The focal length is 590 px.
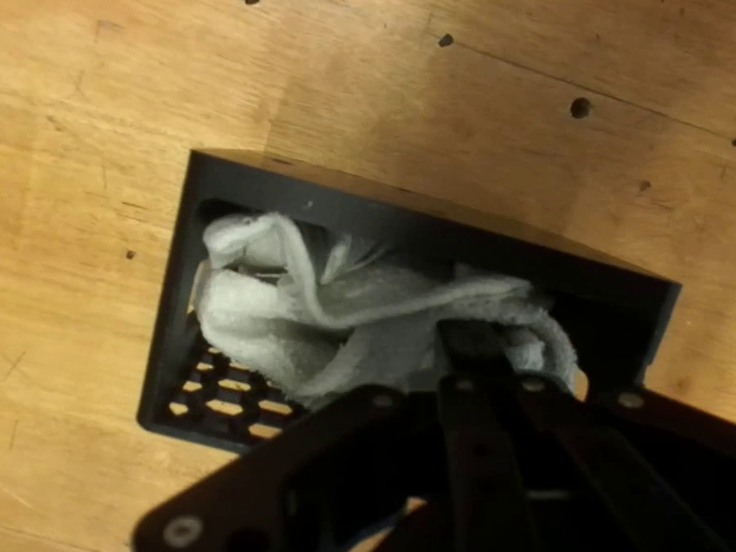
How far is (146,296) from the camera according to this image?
29.0cm

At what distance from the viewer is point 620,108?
10.87 inches

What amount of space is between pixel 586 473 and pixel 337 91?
0.715 ft

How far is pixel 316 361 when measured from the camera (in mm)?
178

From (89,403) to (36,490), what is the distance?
0.059 m

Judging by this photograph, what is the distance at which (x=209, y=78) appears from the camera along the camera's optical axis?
26.9cm

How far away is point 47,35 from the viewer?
0.866 ft

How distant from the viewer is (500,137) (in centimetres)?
27.7

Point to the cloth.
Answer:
(372,308)

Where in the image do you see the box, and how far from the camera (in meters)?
[420,223], 0.148 meters

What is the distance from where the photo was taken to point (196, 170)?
0.476ft

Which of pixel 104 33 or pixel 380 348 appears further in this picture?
pixel 104 33

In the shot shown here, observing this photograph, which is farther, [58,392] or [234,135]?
[58,392]

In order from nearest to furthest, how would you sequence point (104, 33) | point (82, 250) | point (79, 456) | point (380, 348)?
point (380, 348), point (104, 33), point (82, 250), point (79, 456)

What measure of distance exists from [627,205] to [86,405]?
287 millimetres

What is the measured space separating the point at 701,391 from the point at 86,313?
31.3cm

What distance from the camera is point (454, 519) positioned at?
0.081 metres

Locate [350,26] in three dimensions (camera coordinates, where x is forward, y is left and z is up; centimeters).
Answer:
(26.6, 0.8, 11.2)

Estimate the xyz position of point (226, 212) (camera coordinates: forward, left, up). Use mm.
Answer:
(163, 39, 17)
